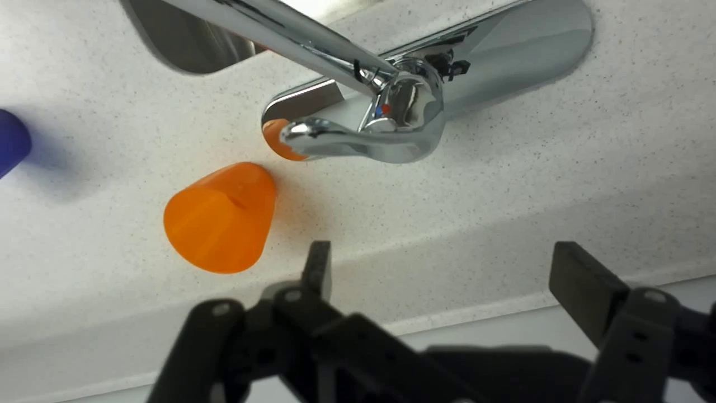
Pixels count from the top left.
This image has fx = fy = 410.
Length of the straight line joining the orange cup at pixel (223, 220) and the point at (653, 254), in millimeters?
Somewhere around 339 mm.
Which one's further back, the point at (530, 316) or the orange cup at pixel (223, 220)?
The orange cup at pixel (223, 220), by depth.
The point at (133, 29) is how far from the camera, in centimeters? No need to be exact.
Roughly 32 cm.
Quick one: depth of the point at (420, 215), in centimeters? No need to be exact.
I'd say 37 cm.
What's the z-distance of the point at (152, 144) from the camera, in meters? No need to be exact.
That's 0.36 m.
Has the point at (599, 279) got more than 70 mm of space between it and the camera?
yep
